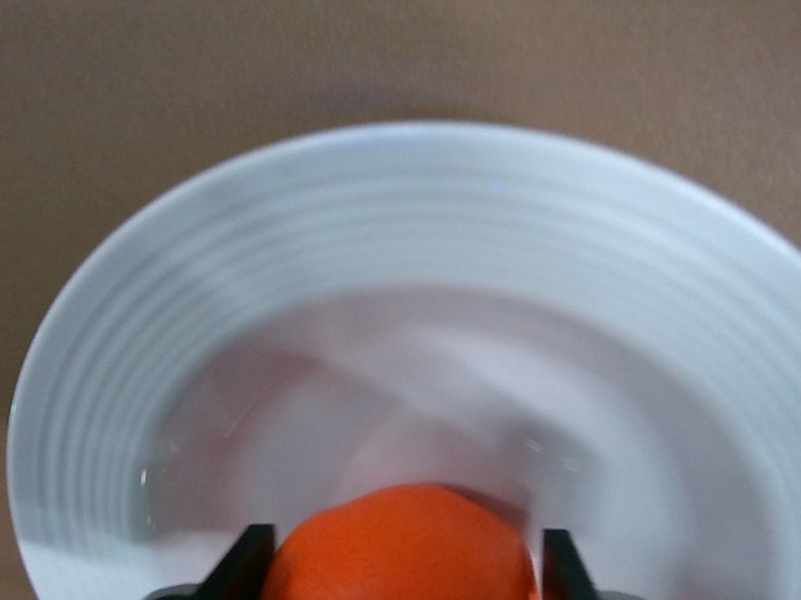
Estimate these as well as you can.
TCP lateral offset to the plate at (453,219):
1.2 cm to the right.
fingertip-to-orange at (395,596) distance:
4.9 cm.
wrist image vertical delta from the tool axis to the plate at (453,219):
9.4 cm up.
